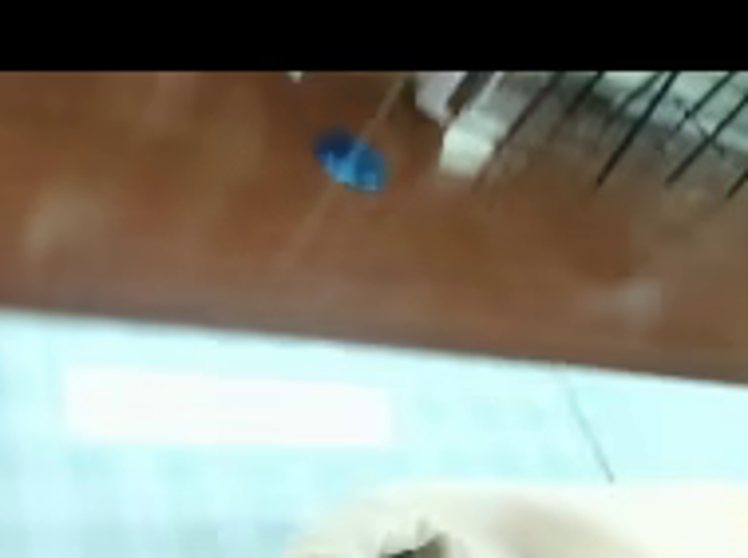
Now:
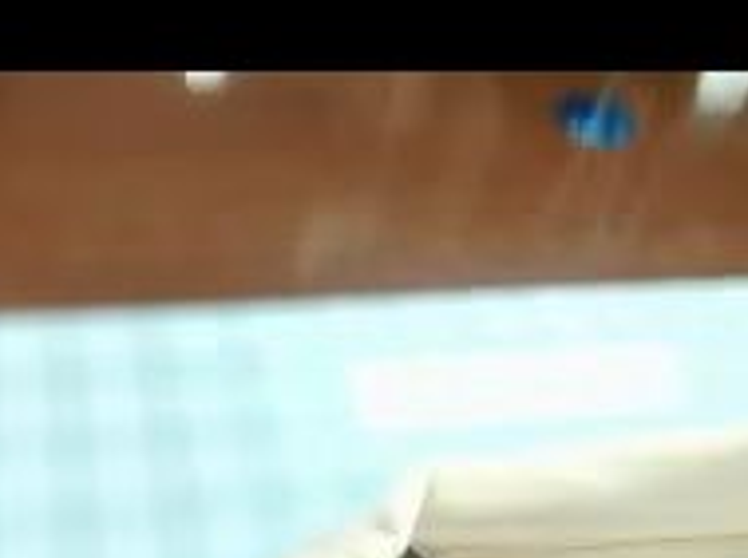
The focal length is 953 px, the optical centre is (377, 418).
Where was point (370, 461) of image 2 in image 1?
[110, 508]
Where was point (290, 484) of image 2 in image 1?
[16, 528]
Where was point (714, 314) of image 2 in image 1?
[463, 389]
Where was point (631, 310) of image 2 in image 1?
[389, 374]
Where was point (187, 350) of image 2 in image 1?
out of view
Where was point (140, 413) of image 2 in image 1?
out of view
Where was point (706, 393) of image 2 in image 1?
[451, 468]
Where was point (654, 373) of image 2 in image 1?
[407, 443]
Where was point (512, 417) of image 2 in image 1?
[266, 473]
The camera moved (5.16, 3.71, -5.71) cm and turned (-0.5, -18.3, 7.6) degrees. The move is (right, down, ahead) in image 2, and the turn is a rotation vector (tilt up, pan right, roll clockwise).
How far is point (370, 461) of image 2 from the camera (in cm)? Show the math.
Same point in image 1: (110, 508)
Lens distortion: small
With the camera's turn undone = (110, 508) rotated by (0.5, 18.3, -7.6) degrees = (433, 510)
Parallax in x = 433 - 370 = 63 px
Pixels from centre = 433 - 377 = 56 px
Depth = (focal length · move right - pixels from centre · move ahead) / parallax = (953 · 5.16 - 56 · (-5.71)) / 63 = (4917.48 - (-319.76)) / 63 = 5237.24 / 63 = 83.1 cm
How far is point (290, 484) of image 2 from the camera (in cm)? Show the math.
Same point in image 1: (16, 528)
Lens distortion: small
With the camera's turn undone = (16, 528) rotated by (0.5, 18.3, -7.6) degrees = (351, 537)
Parallax in x = 351 - 290 = 61 px
Pixels from centre = 351 - 377 = -26 px
Depth = (focal length · move right - pixels from centre · move ahead) / parallax = (953 · 5.16 - (-26) · (-5.71)) / 61 = (4917.48 - 148.46) / 61 = 4769.02 / 61 = 78.2 cm
